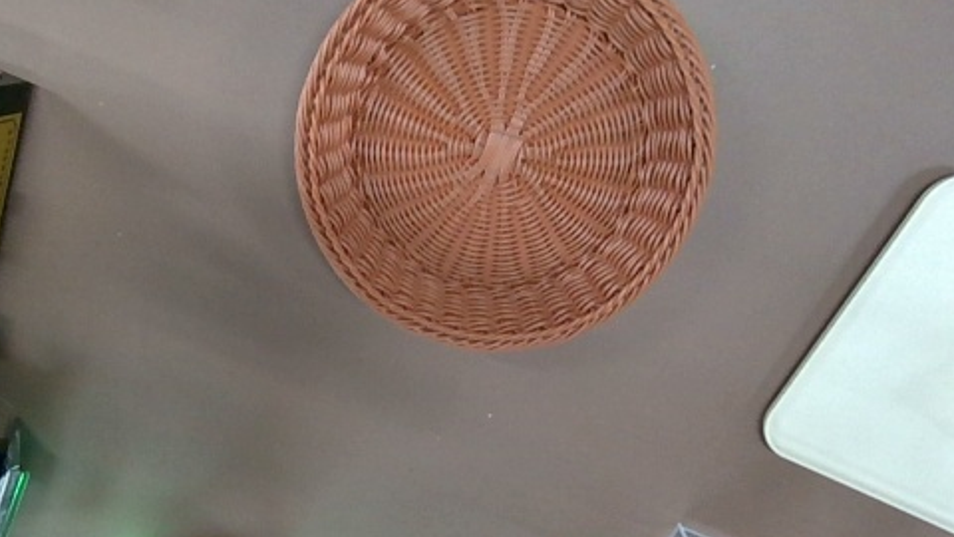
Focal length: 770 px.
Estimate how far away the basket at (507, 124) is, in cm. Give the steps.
Physical size ≈ 29.0 cm
Edge pixels: (297, 140), (714, 140)
Size in pixels = 714 - 297 = 417 px
Depth = focal length · physical size / size in pixels = 770 · 29.0 / 417 = 53.5 cm
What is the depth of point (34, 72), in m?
0.602
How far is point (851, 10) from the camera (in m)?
0.548
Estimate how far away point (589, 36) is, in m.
0.552
